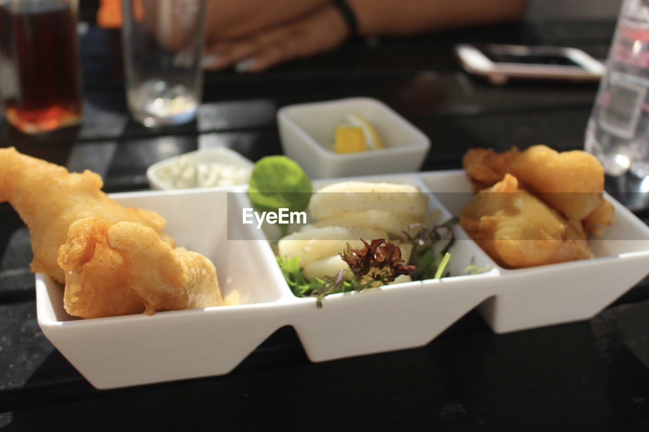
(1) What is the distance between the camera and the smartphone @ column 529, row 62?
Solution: Approximately 801 millimeters
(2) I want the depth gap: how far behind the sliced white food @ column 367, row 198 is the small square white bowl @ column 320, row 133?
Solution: Approximately 140 millimeters
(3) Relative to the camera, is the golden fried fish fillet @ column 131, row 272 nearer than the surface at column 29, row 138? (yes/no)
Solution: Yes
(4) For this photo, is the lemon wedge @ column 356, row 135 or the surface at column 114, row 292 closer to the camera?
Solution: The surface at column 114, row 292
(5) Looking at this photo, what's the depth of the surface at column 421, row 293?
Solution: Approximately 454 millimeters
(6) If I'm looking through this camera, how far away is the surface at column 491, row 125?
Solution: Approximately 713 millimeters
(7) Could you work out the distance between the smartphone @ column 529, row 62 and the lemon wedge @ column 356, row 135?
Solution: Approximately 283 millimeters
